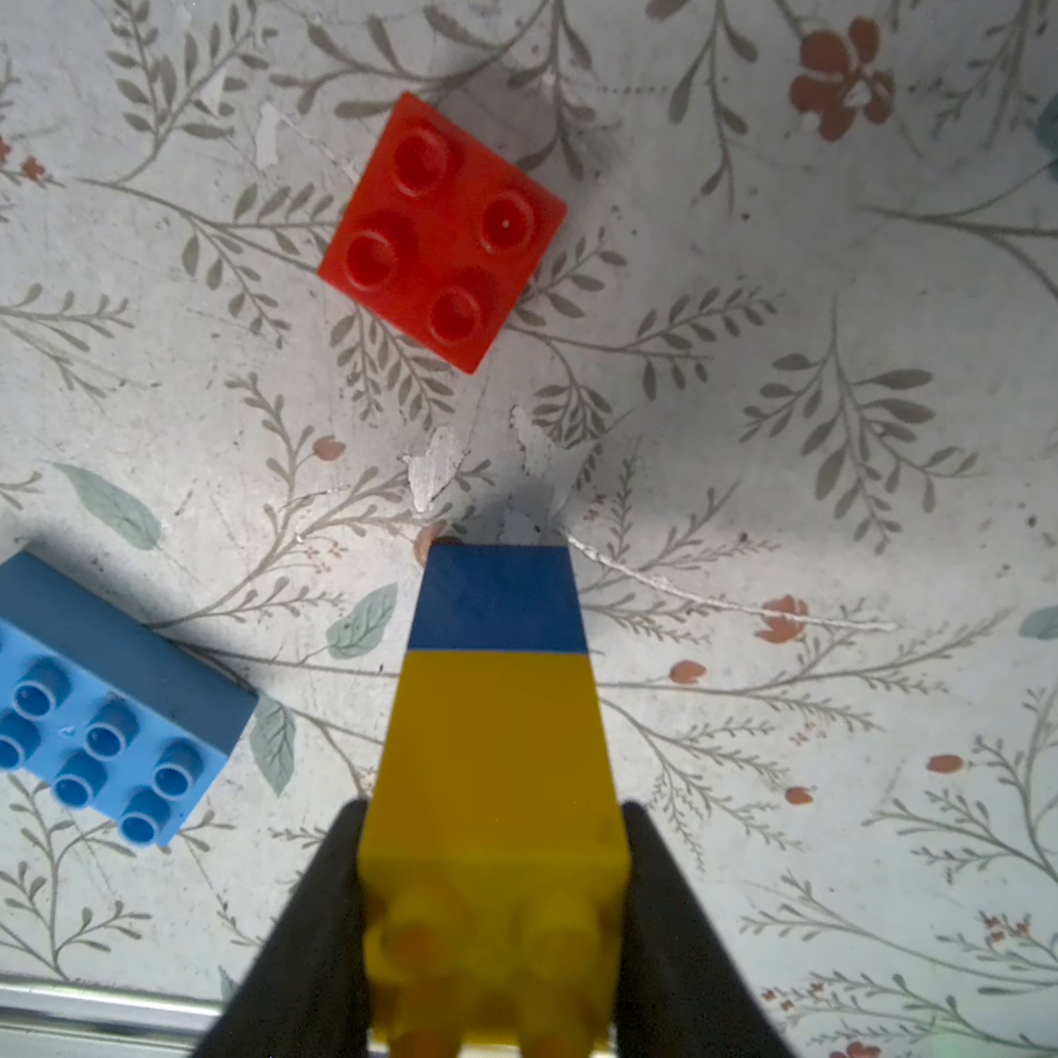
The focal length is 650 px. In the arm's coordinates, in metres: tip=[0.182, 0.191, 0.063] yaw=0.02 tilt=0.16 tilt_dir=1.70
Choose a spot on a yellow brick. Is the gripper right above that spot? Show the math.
Yellow brick: pixel (493, 862)
Spot straight below the gripper: (505, 836)
Offset right in the picture ≈ -0.002 m
Offset up in the picture ≈ 0.014 m, after correcting for the viewing angle (in raw pixels, the point is below the landing spot)
Picture right, in the arm's axes = (cos(yaw), sin(yaw)) = (cos(0.02), sin(0.02)) = (1.000, 0.020)
Picture up, in the arm's axes = (-sin(yaw), cos(yaw)) = (-0.020, 1.000)
Move = offset right × picture right + offset up × picture up = -0.002 × (1.000, 0.020) + 0.014 × (-0.020, 1.000) = (-0.002, 0.014) m
Target = tip + move = (0.182, 0.191) + (-0.002, 0.014) = (0.180, 0.205) m
Distance to move = √((-0.002)² + 0.014²) = 0.014 m
Lined up (within 0.02 m)? 0.014 < 0.02, so yes
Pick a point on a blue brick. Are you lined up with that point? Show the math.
Blue brick: pixel (82, 702)
Spot straight below the gripper: (505, 836)
Offset right in the picture ≈ -0.091 m
Offset up in the picture ≈ -0.011 m, after correcting for the viewing angle (in raw pixels, the point is above the landing spot)
Picture right, in the arm's axes = (cos(yaw), sin(yaw)) = (cos(0.02), sin(0.02)) = (1.000, 0.020)
Picture up, in the arm's axes = (-sin(yaw), cos(yaw)) = (-0.020, 1.000)
Move = offset right × picture right + offset up × picture up = -0.091 × (1.000, 0.020) + (-0.011) × (-0.020, 1.000) = (-0.091, -0.013) m
Target = tip + move = (0.182, 0.191) + (-0.091, -0.013) = (0.091, 0.178) m
Distance to move = √((-0.091)² + (-0.013)²) = 0.092 m
Lined up (within 0.02 m)? 0.092 ≥ 0.02, so no
